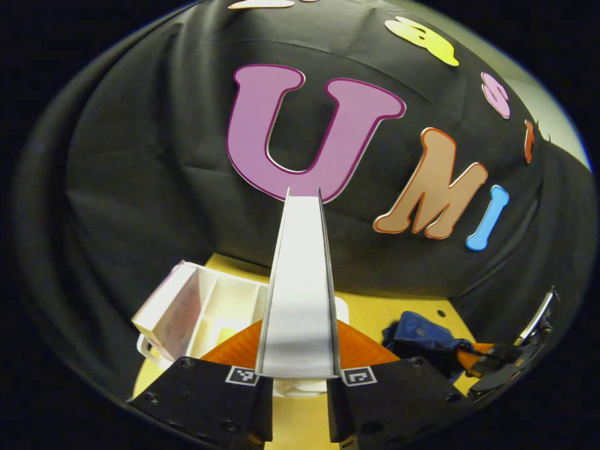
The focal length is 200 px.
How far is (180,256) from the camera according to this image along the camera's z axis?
0.531m

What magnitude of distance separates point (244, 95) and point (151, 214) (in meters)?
0.389

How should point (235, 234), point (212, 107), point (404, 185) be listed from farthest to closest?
point (235, 234)
point (404, 185)
point (212, 107)

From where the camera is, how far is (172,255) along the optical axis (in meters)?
0.507

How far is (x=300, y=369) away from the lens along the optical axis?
6.6 cm

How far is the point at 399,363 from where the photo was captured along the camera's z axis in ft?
0.199

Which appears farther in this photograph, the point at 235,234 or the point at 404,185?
the point at 235,234

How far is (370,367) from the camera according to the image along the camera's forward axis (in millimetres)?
62

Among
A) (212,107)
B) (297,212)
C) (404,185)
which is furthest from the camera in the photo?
(404,185)

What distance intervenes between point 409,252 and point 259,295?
0.422m

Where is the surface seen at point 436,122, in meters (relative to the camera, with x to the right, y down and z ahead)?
(0.301, -0.259, 0.310)

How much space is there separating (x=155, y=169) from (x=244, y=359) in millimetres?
482

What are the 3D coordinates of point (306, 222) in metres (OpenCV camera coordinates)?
(0.005, -0.003, 0.162)

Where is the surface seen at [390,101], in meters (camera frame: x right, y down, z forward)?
(0.137, -0.215, 0.228)

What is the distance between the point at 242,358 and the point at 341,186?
0.323m

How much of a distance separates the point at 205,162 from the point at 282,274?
38.7 cm

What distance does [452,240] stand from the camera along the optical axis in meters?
0.490

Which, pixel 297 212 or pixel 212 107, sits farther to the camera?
pixel 212 107

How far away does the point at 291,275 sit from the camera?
11.8cm

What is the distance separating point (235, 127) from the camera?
0.348 metres

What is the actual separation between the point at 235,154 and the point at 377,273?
0.531 m

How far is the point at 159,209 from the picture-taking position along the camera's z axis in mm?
422

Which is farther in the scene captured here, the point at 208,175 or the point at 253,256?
the point at 253,256
